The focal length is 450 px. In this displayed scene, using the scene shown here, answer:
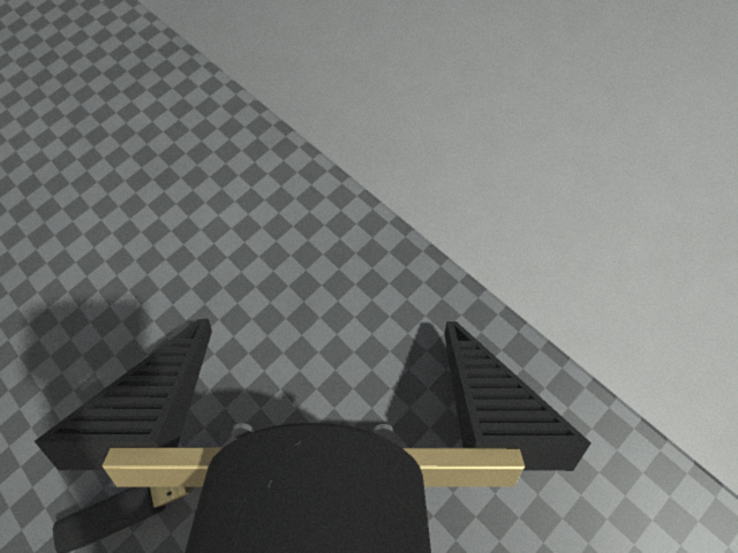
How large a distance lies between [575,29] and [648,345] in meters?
0.891

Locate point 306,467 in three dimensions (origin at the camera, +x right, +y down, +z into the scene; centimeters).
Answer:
(-1.3, 4.0, 9.5)

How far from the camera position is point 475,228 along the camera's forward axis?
41.43 inches

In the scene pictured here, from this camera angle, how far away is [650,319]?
36.95 inches

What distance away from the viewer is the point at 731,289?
946 mm

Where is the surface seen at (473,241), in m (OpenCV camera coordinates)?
(0.242, -0.082, 1.041)

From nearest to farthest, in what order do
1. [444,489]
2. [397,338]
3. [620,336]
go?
[444,489] < [397,338] < [620,336]

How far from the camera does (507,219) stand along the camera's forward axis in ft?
3.456

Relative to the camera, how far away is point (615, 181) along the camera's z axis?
1064 mm

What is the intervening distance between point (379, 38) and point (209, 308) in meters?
1.321

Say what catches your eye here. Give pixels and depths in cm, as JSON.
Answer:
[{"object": "plug", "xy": [113, 515], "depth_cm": 15.5}]

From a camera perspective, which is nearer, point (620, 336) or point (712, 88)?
point (620, 336)

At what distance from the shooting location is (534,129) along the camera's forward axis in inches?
44.84

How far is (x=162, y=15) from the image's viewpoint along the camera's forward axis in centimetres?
142.7

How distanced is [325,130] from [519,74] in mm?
544

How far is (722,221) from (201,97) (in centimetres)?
116.6

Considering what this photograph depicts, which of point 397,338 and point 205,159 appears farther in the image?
point 205,159

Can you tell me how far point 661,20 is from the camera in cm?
123.2
